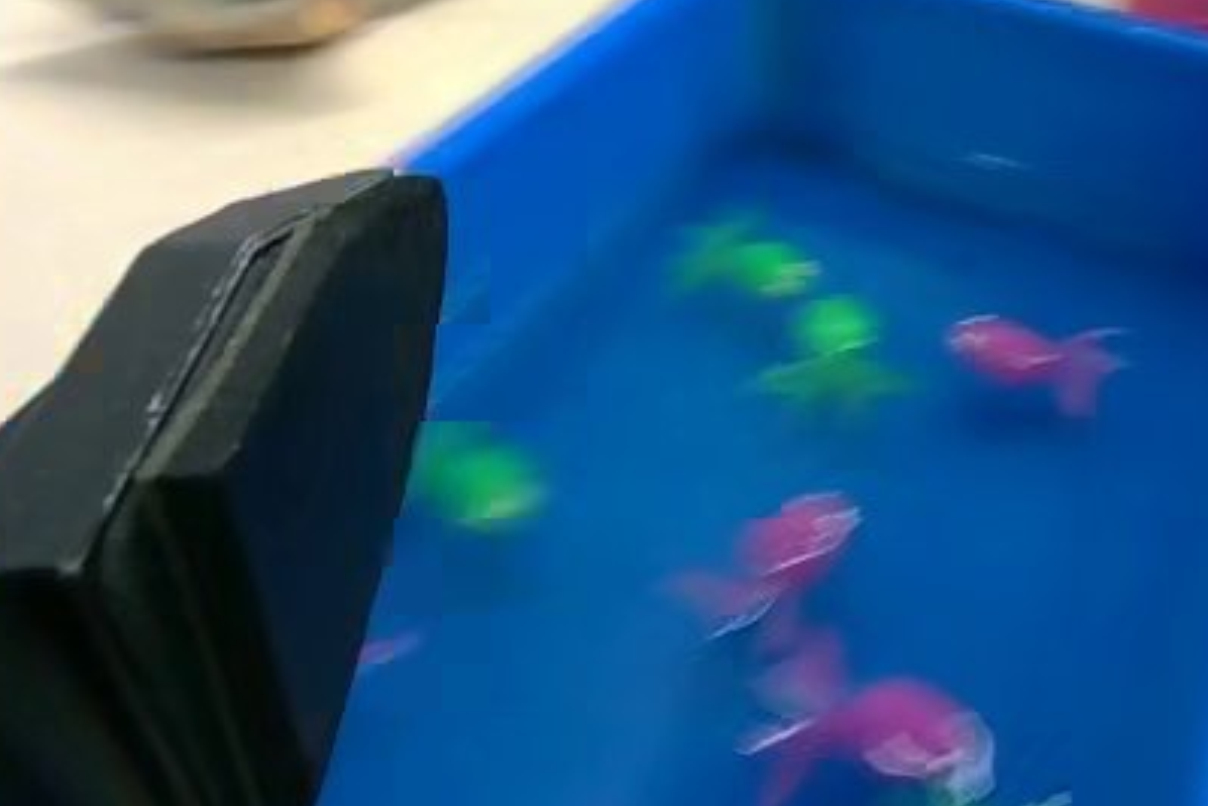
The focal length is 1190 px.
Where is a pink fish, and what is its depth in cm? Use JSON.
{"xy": [1006, 353], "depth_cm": 29.0}
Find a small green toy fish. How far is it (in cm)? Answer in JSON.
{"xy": [482, 480], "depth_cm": 25.5}
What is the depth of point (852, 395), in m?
0.282
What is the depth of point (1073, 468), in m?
0.262
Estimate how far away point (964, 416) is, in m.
0.276
